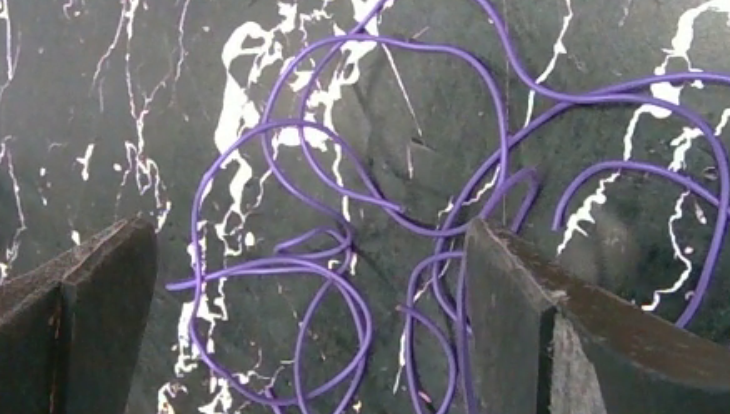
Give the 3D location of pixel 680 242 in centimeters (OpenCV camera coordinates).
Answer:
(7.7, 0.8, 18.0)

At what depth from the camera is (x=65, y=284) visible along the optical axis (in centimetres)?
10.2

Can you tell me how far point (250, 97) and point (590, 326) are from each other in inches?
6.95

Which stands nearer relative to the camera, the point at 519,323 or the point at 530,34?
the point at 519,323

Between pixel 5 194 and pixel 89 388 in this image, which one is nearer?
pixel 89 388

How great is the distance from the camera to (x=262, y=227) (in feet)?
0.821

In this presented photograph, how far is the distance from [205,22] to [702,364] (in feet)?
0.701

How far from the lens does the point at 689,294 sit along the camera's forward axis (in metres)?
0.180

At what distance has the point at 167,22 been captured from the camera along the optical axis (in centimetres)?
26.1

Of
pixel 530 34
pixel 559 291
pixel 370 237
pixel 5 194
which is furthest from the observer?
pixel 5 194

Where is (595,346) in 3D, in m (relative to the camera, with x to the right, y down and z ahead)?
(0.025, 0.015, 0.082)

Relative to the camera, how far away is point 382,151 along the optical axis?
0.723 feet

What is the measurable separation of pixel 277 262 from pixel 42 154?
0.135 m

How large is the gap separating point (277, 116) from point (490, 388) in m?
0.136

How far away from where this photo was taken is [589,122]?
7.35 inches

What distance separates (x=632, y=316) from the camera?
0.095 m

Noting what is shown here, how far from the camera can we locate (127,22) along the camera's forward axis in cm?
27.2
